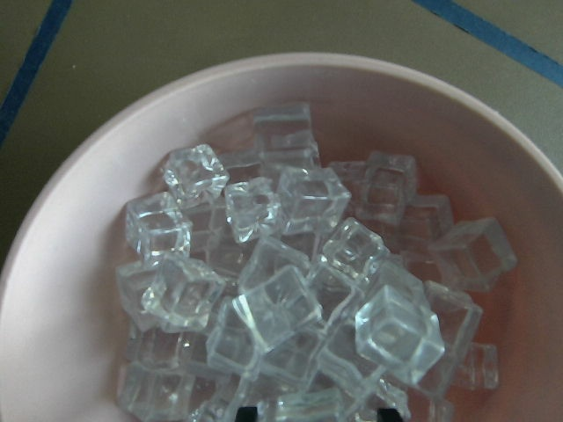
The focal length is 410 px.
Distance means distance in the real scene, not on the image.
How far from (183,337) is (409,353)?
0.09 meters

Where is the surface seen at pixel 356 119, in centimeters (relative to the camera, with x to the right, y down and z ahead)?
(2.9, -3.5, 15.7)

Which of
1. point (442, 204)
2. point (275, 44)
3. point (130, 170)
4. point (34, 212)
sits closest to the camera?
point (34, 212)

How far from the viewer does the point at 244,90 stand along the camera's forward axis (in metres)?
0.13

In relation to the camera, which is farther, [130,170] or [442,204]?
[442,204]

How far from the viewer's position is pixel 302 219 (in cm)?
16.6

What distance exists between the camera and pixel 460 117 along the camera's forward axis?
5.10 inches

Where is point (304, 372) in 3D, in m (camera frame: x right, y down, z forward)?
(0.009, 0.065, 0.162)

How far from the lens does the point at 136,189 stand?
0.541 ft

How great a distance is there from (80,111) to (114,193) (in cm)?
9.0

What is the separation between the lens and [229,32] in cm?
21.4

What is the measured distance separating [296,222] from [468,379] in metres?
0.10

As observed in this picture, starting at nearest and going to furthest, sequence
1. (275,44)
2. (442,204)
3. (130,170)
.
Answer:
1. (130,170)
2. (442,204)
3. (275,44)

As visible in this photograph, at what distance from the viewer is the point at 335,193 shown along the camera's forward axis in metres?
0.17

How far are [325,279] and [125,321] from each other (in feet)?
0.31

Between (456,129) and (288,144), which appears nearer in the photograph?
(456,129)

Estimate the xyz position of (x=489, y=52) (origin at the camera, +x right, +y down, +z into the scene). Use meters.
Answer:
(0.110, -0.084, 0.216)

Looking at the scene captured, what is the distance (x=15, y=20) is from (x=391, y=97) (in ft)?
0.67

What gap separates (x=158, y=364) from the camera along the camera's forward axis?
17.7 cm

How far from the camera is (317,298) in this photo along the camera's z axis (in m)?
0.16

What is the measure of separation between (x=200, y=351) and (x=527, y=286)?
0.14 m

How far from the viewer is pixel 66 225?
0.455ft

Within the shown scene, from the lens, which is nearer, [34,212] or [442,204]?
[34,212]
